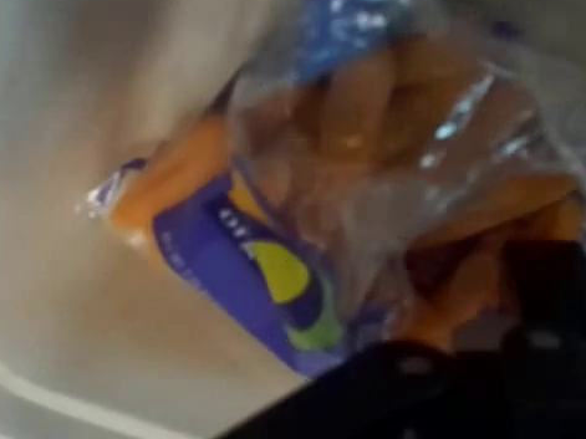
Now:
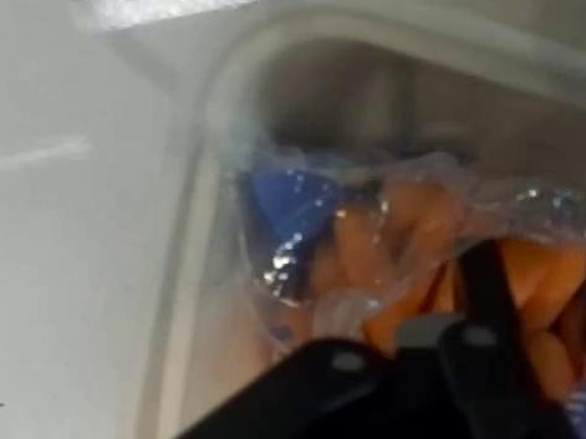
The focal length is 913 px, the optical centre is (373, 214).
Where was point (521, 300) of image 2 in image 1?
moved
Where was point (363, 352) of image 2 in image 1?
on the gripper
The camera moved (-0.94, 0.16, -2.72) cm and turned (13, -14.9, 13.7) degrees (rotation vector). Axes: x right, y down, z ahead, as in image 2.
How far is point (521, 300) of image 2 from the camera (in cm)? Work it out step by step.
Match in image 1: it moved, so can't triangulate
Depth by eye ≈ 16.5 cm
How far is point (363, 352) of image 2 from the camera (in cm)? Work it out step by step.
Match in image 1: it moves with the camera, so can't triangulate
Depth by eye ≈ 12.1 cm
